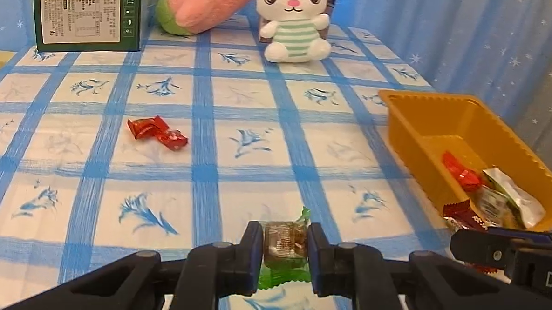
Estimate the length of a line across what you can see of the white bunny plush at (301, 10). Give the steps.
True span ≈ 11.6 cm
Endpoints: (259, 14), (324, 9)
Apparent span = √((324 − 259)² + (14 − 9)²) = 65 px
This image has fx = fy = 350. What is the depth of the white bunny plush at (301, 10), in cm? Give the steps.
Distance = focal length × true span ÷ apparent span = 350 × 11.6 ÷ 65 = 62.5 cm
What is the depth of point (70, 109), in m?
0.407
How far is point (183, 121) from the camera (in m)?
0.437
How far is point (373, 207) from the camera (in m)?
0.388
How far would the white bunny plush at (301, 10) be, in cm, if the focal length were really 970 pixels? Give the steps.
Distance = focal length × true span ÷ apparent span = 970 × 11.6 ÷ 65 = 173.1 cm
